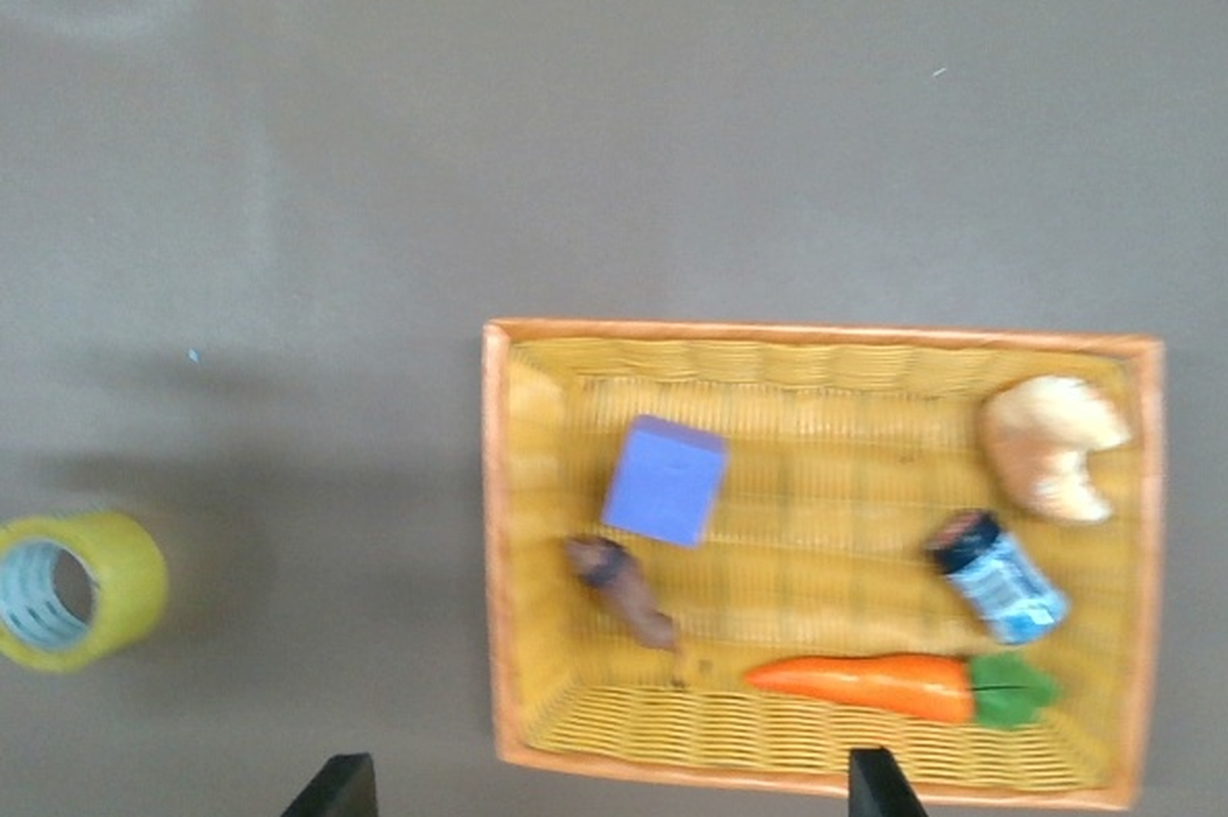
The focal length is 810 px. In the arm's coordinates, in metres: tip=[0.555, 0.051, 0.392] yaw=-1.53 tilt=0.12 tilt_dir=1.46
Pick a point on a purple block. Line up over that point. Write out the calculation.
Purple block: at (671, 465)
Spot straight below the gripper: (716, 503)
Error right in the image ≈ -0.024 m
Error up in the image ≈ 0.031 m
Image right, in the arm's axes = (cos(yaw), sin(yaw)) = (cos(-1.53), sin(-1.53)) = (0.041, -0.999)
Image up, in the arm's axes = (-sin(yaw), cos(yaw)) = (0.999, 0.041)
Move = error right × image right + error up × image up = -0.024 × (0.041, -0.999) + 0.031 × (0.999, 0.041) = (0.030, 0.025) m
New position = tip + move = (0.555, 0.051) + (0.030, 0.025) = (0.585, 0.076) m
Length of the move = √(0.030² + 0.025²) = 0.039 m
Lined up to begin with (within 0.02 m)? 0.039 ≥ 0.02, so no
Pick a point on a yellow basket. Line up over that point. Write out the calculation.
Yellow basket: at (845, 424)
Spot straight below the gripper: (716, 503)
Error right in the image ≈ 0.085 m
Error up in the image ≈ 0.052 m
Image right, in the arm's axes = (cos(yaw), sin(yaw)) = (cos(-1.53), sin(-1.53)) = (0.041, -0.999)
Image up, in the arm's axes = (-sin(yaw), cos(yaw)) = (0.999, 0.041)
Move = error right × image right + error up × image up = 0.085 × (0.041, -0.999) + 0.052 × (0.999, 0.041) = (0.055, -0.083) m
New position = tip + move = (0.555, 0.051) + (0.055, -0.083) = (0.610, -0.032) m
Length of the move = √(0.055² + (-0.083)²) = 0.100 m
Lined up to begin with (within 0.02 m)? 0.100 ≥ 0.02, so no
